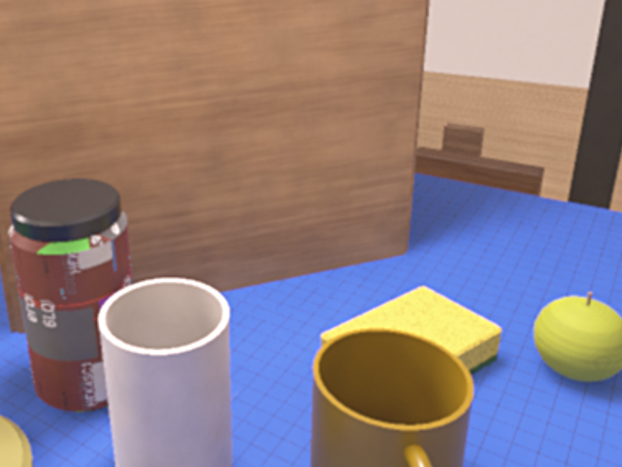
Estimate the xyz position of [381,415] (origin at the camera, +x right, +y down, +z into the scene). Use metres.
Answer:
(0.044, 0.119, 0.475)

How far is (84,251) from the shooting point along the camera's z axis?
41.0cm

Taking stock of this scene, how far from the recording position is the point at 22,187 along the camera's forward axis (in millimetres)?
490

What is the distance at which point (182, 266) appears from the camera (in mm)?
586

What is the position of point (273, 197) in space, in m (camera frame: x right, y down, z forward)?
(-0.034, -0.032, 0.597)

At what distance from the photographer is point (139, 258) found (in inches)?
22.18

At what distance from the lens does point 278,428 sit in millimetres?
473

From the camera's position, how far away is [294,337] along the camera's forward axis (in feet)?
1.85

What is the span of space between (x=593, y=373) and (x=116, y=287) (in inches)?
13.06

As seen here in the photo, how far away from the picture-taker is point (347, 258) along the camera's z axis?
0.66 metres

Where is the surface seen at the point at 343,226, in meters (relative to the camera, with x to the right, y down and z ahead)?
(0.029, -0.007, 0.645)

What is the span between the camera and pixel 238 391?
502 millimetres

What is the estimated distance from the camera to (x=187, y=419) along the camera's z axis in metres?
0.38
